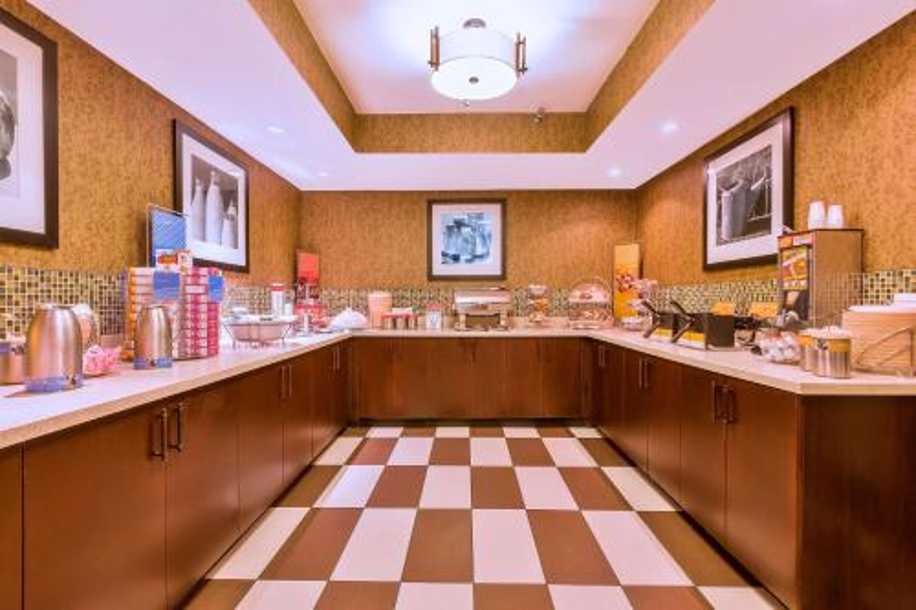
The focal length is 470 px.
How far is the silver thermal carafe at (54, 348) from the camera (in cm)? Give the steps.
Endpoints: (52, 303), (52, 392)
Physical size ≈ 25.4 cm
Apparent size = 392 - 303 = 89 px
Distance from the camera = focal length * physical size / apparent size = 470 * 25.4 / 89 = 134.1 cm
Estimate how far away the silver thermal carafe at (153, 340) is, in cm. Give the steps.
Endpoints: (153, 303), (153, 368)
Physical size ≈ 25.2 cm
Apparent size = 368 - 303 = 65 px
Distance from the camera = focal length * physical size / apparent size = 470 * 25.2 / 65 = 182.2 cm
